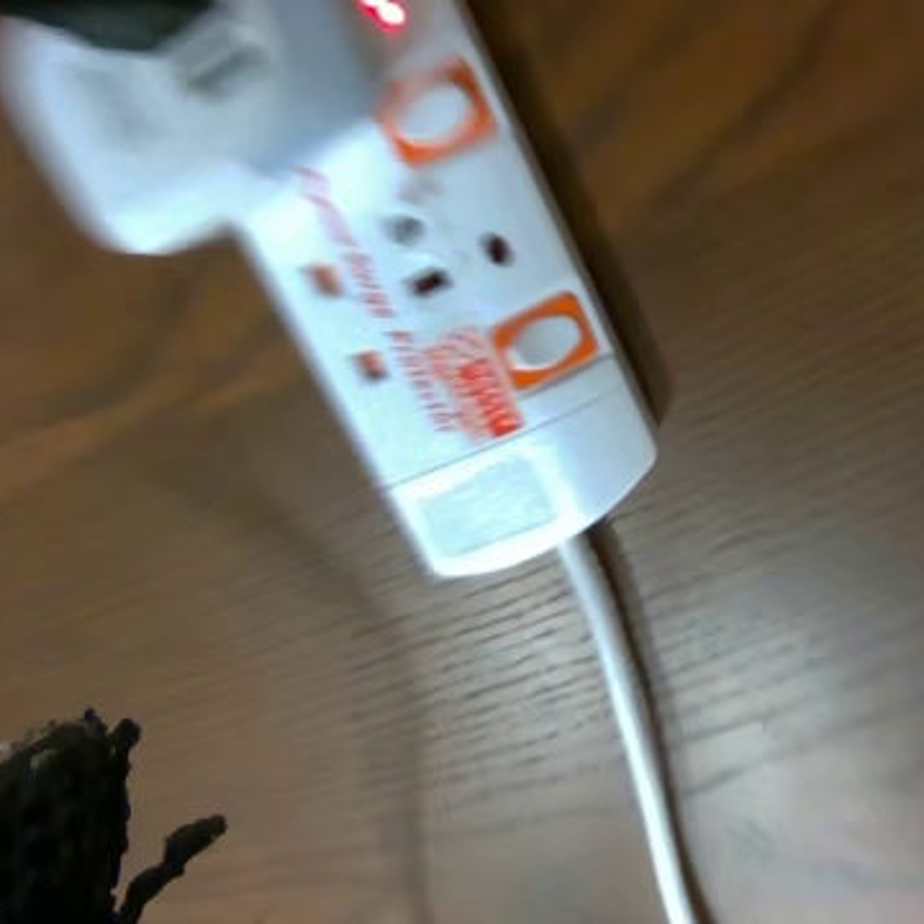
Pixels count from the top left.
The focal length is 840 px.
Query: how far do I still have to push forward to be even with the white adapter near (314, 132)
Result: 9.0cm
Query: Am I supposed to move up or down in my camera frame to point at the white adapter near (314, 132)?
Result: Up
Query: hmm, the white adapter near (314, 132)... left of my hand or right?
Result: Left
